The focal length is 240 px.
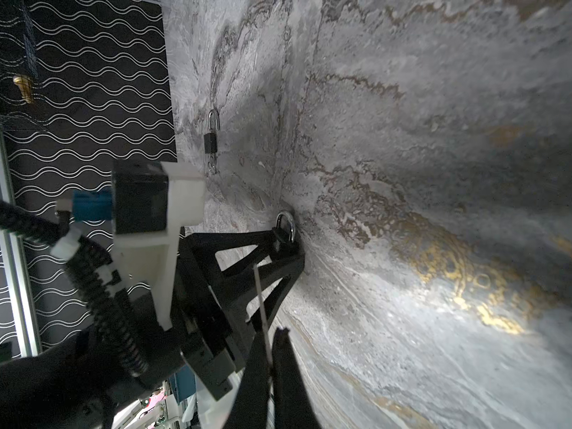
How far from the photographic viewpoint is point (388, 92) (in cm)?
12.3

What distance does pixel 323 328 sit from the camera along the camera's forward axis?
0.19 m

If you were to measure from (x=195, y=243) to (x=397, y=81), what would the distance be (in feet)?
0.56

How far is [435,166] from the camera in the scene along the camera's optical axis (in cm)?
11.0

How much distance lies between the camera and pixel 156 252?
0.13 m

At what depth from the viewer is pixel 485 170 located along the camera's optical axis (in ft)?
0.32

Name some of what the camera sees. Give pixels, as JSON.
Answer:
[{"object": "thin flat silvery blade", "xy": [260, 293]}]

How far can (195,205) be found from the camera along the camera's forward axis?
12.6cm

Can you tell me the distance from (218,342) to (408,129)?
0.16m

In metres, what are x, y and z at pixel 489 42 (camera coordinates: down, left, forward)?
(-0.058, -0.073, 0.090)

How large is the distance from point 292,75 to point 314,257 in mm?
134

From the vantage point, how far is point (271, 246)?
0.23 metres

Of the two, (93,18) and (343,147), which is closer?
(343,147)

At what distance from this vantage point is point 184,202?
0.400ft

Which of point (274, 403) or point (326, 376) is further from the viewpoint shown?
point (326, 376)

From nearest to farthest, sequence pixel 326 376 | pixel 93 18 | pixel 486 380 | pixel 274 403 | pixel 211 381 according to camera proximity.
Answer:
pixel 274 403, pixel 486 380, pixel 211 381, pixel 326 376, pixel 93 18

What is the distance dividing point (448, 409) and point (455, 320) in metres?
0.04

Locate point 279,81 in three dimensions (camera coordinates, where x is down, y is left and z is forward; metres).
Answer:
(-0.107, 0.007, 0.202)
